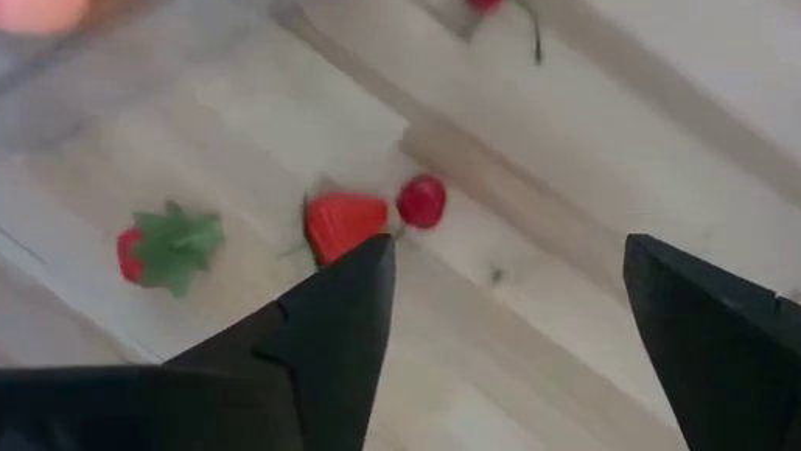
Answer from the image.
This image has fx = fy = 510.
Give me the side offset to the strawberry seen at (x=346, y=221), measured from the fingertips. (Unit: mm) 67mm left, roughly.
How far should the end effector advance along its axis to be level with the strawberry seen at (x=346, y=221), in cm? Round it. 10cm.
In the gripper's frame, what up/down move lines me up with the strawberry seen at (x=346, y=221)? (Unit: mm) The gripper should go 42mm down.
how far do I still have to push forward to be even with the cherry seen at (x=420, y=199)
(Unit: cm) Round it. Estimated 11cm.
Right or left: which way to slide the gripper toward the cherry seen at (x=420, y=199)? I'd say left.
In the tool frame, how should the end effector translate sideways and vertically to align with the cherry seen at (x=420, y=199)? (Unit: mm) Shift 35mm left and 33mm down.
